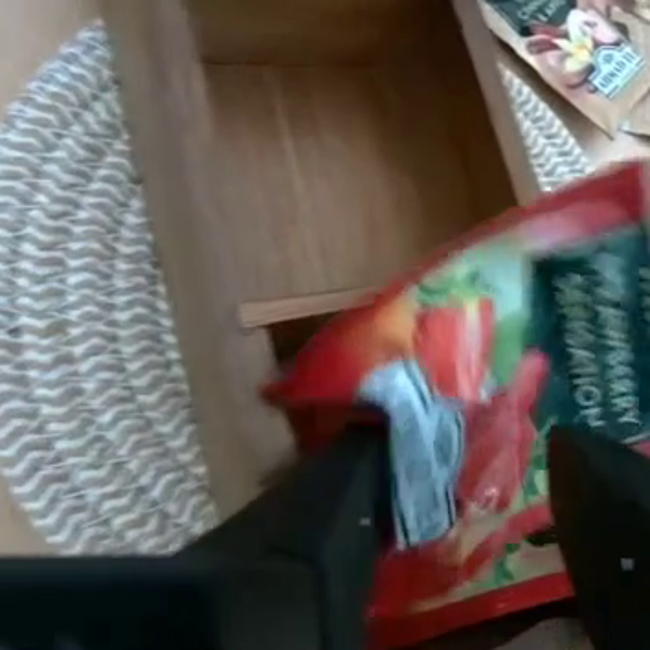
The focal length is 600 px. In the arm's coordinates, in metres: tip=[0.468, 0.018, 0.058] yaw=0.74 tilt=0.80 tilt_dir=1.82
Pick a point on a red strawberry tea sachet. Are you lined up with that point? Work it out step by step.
Red strawberry tea sachet: at (511, 342)
Where the gripper would land if it went straight down: (464, 434)
Gap right in the image ≈ -0.002 m
Gap up in the image ≈ 0.013 m
Image right, in the arm's axes = (cos(yaw), sin(yaw)) = (cos(0.74), sin(0.74)) = (0.738, 0.674)
Image up, in the arm's axes = (-sin(yaw), cos(yaw)) = (-0.674, 0.738)
Move = gap right · image right + gap up · image up = -0.002 · (0.738, 0.674) + 0.013 · (-0.674, 0.738) = (-0.010, 0.008) m
New position = tip + move = (0.468, 0.018) + (-0.010, 0.008) = (0.458, 0.026) m
Length of the move = √((-0.010)² + 0.008²) = 0.013 m
Lined up (within 0.02 m)? 0.013 < 0.02, so yes
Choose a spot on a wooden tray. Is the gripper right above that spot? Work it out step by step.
Wooden tray: at (324, 134)
Where the gripper would land if it went straight down: (464, 434)
Gap right in the image ≈ -0.018 m
Gap up in the image ≈ 0.088 m
Image right, in the arm's axes = (cos(yaw), sin(yaw)) = (cos(0.74), sin(0.74)) = (0.738, 0.674)
Image up, in the arm's axes = (-sin(yaw), cos(yaw)) = (-0.674, 0.738)
Move = gap right · image right + gap up · image up = -0.018 · (0.738, 0.674) + 0.088 · (-0.674, 0.738) = (-0.073, 0.053) m
New position = tip + move = (0.468, 0.018) + (-0.073, 0.053) = (0.395, 0.071) m
Length of the move = √((-0.073)² + 0.053²) = 0.090 m
Lined up (within 0.02 m)? 0.090 ≥ 0.02, so no
